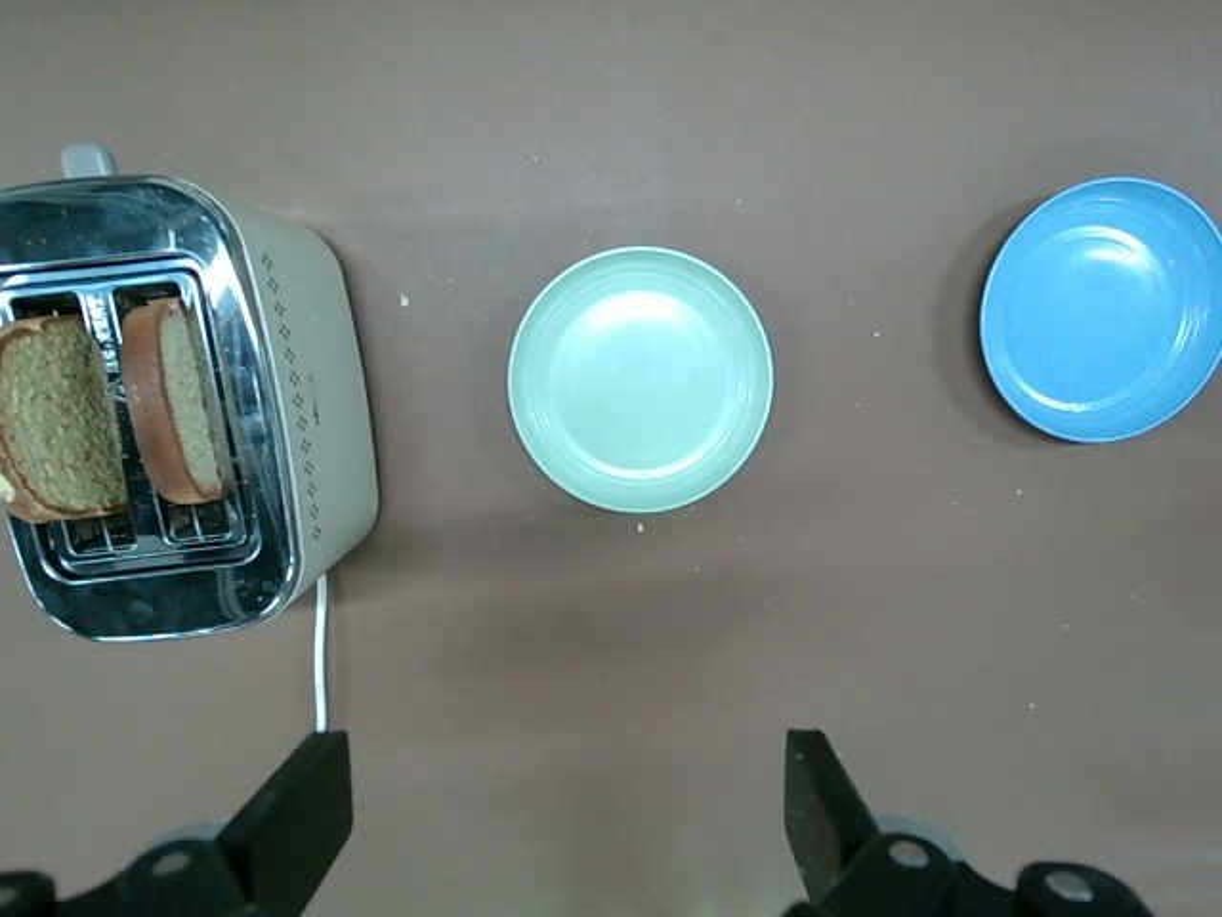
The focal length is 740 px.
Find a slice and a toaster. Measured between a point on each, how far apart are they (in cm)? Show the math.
Slice: at (62, 449), depth: about 37.9 cm
Toaster: at (100, 243), depth: about 37.1 cm
Offset across the image: about 10.7 cm
Depth offset = 37.9 - 37.1 = 0.8 cm
Distance = sqrt(offset across the image^2 + depth offset^2) = sqrt(10.7^2 + 0.8^2) = 10.7 cm
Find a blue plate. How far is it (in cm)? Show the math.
Position in the image: (1100, 329)
Edge pixels: (1101, 180), (1101, 440)
Size in the image = 440 - 180 = 260 px
Real size: about 19.6 cm
Depth = focal length * real size / size in the image = 740 * 19.6 / 260 = 55.8 cm
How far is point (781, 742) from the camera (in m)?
0.633
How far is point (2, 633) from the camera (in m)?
0.592
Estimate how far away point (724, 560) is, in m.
0.604
